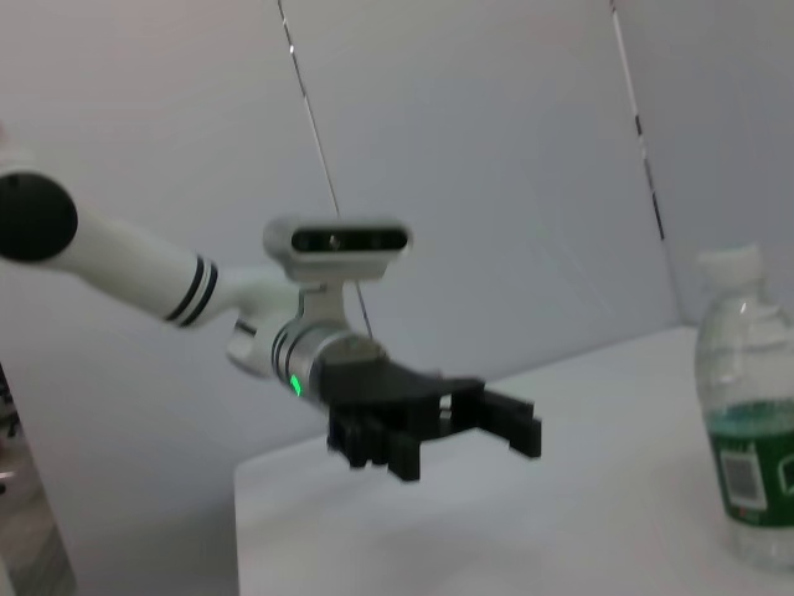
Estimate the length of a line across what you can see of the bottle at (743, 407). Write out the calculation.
Actual size ≈ 17.5 cm
Opposite edges: (743, 246), (743, 560)
Apparent size = 560 − 246 = 314 px
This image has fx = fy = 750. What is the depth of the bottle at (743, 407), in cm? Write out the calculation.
Distance = focal length × actual size ÷ apparent size = 750 × 17.5 ÷ 314 = 41.8 cm
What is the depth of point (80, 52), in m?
0.811
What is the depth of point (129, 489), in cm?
85.9
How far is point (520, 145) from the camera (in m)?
0.929
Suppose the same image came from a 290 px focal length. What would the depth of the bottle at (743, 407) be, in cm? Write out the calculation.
Distance = focal length × actual size ÷ apparent size = 290 × 17.5 ÷ 314 = 16.2 cm
